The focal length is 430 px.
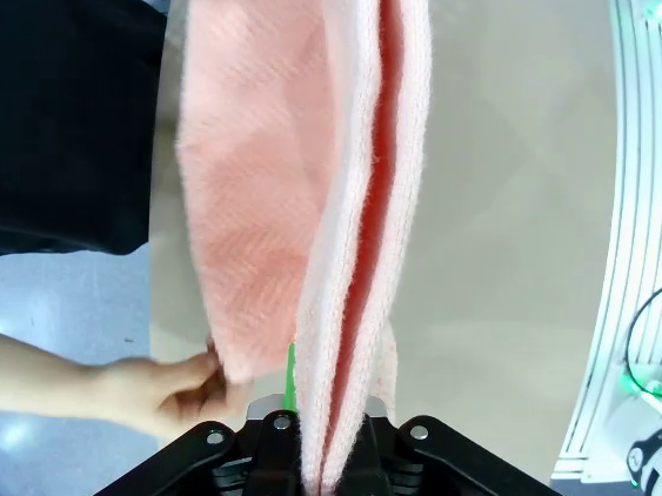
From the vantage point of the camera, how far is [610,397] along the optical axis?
0.598 m

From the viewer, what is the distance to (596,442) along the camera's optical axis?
606 millimetres

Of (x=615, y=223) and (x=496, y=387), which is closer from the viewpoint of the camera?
(x=496, y=387)

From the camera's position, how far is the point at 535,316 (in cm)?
47.5

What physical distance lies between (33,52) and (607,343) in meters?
0.876

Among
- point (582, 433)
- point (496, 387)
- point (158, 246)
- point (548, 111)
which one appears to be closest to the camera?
point (548, 111)

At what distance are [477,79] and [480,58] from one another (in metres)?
0.028

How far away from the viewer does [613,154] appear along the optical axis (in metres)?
0.435

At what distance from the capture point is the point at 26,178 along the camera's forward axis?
1.157 feet

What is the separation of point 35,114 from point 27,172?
6.0cm

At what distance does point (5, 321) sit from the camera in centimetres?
177.7

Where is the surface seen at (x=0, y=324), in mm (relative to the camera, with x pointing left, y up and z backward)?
(1779, -409, -1788)

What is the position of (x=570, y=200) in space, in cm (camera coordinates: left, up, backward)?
(-28.6, 5.7, -45.2)

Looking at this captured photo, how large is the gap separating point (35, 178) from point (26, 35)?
0.492 ft

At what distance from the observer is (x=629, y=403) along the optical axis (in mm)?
568

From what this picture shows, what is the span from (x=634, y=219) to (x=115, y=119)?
76.5cm

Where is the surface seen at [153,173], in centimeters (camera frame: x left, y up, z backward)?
(24.0, 10.2, -54.0)

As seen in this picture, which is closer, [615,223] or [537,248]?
[537,248]

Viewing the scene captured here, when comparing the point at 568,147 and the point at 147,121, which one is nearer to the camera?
the point at 568,147

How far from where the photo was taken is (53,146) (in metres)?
0.378

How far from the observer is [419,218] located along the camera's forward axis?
19.18 inches

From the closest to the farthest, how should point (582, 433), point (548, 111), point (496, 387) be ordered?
point (548, 111) → point (496, 387) → point (582, 433)

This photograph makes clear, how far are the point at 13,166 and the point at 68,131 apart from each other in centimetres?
8.1
